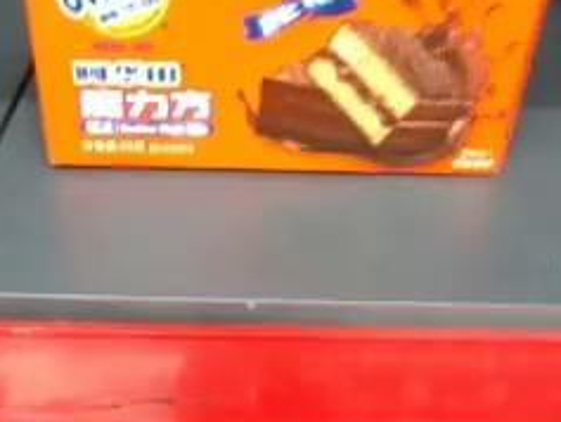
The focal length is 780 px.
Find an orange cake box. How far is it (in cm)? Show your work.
Position in the image: (285, 15)
Opposite edges: (29, 12), (540, 22)
Apparent size = √((540 − 29)² + (22 − 12)²) = 511 px
Actual size ≈ 18.9 cm
Distance from the camera = focal length × actual size / apparent size = 780 × 18.9 / 511 = 28.8 cm
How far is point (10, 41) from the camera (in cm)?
42.9
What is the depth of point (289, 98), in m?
0.306
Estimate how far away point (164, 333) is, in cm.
25.5
